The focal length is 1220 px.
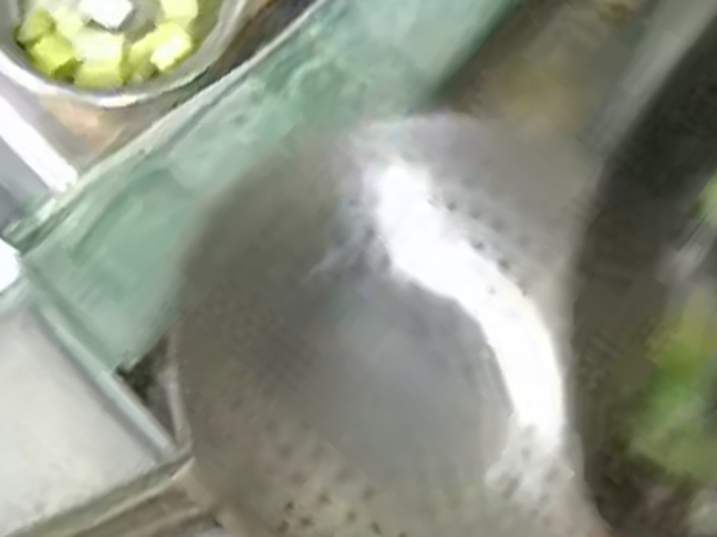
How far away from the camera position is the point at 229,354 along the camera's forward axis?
60.1cm

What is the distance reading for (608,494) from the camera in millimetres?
486

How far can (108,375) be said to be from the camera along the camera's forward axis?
1.928 ft

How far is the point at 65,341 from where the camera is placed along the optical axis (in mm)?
581

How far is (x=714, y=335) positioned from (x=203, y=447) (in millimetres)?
230

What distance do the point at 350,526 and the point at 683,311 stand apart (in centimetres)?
18.7

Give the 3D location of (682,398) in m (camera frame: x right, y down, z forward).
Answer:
(0.122, 0.049, 0.490)

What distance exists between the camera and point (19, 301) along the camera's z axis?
567 mm

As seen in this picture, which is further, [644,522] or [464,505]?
[464,505]

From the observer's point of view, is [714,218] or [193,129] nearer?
[714,218]

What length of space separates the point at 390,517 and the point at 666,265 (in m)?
0.18

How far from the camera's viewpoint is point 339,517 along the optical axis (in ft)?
1.91

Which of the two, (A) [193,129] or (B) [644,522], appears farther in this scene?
(A) [193,129]

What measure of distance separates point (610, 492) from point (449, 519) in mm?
129

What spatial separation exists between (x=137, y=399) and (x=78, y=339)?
0.04 m

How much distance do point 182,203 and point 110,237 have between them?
0.132ft

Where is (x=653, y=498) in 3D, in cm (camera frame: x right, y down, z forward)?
(10.9, 8.6, 48.3)

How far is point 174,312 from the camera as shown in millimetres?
599

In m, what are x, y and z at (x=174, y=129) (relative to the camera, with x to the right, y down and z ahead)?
(-0.093, -0.071, 0.610)

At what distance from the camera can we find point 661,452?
0.48 metres

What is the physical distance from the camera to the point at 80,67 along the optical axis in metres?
0.64
